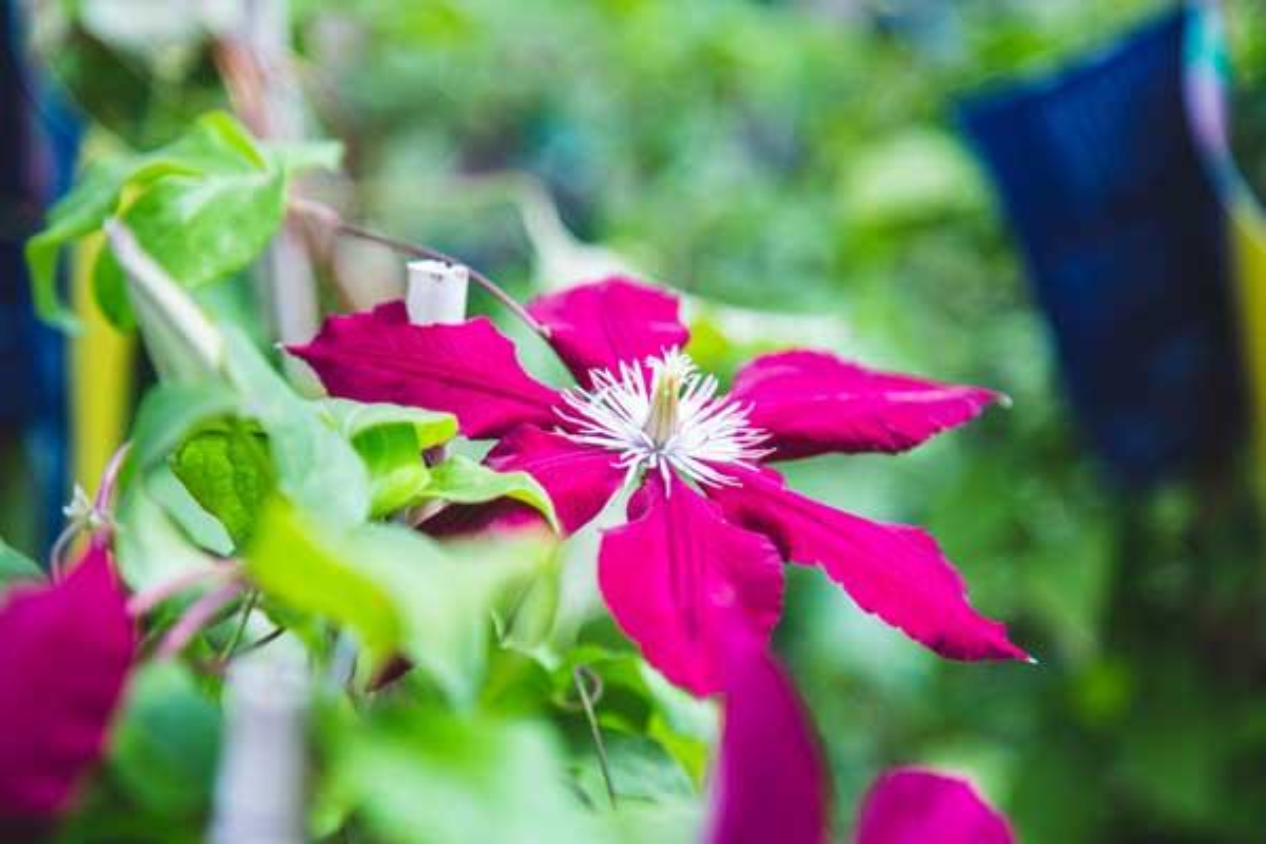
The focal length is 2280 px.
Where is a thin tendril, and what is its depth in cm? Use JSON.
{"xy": [416, 252], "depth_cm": 40.2}
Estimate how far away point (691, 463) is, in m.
0.389
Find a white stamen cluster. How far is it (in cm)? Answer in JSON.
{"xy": [663, 420], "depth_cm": 38.5}
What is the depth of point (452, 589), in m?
0.263
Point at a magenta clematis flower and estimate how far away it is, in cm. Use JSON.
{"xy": [682, 463], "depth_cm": 39.0}
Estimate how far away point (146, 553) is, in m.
0.317
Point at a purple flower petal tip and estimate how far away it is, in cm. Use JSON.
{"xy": [870, 566], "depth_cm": 36.2}
